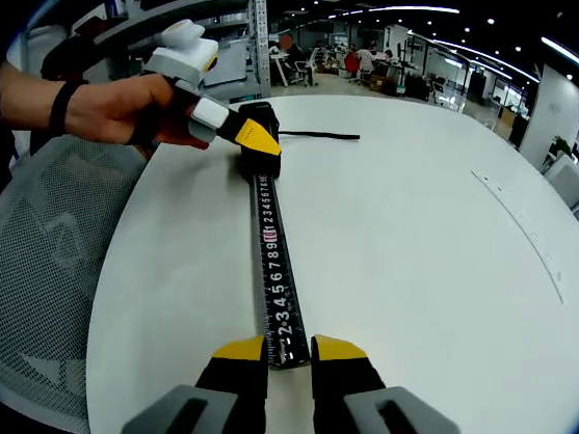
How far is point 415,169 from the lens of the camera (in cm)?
29.0

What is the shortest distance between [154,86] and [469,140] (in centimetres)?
68.2

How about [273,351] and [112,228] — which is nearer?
[273,351]

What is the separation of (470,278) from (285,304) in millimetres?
187

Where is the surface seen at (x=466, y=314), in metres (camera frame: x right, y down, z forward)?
(0.158, 0.083, 0.135)

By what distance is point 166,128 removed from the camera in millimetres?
205

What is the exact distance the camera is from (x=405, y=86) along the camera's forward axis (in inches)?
139.80

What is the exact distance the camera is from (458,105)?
11.851 ft

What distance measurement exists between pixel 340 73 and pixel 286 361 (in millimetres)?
5667

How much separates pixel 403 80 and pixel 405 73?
0.657 feet

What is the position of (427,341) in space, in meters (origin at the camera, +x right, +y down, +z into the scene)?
(0.107, 0.094, 0.125)

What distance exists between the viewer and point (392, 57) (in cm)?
361.7

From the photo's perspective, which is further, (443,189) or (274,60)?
(274,60)

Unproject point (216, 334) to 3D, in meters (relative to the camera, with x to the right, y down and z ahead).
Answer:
(-0.054, 0.086, 0.139)

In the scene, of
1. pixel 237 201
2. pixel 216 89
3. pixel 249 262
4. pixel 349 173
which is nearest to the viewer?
pixel 249 262

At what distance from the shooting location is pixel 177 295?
0.16 metres

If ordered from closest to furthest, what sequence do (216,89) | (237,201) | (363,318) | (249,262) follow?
(363,318), (249,262), (237,201), (216,89)

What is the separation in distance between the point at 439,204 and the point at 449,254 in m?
0.08

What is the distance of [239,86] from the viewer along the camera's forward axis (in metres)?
0.95

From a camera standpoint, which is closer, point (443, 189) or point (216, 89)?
point (443, 189)

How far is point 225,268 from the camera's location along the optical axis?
18.1cm

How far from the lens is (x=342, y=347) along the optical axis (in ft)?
0.28

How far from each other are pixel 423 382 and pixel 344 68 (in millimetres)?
5784
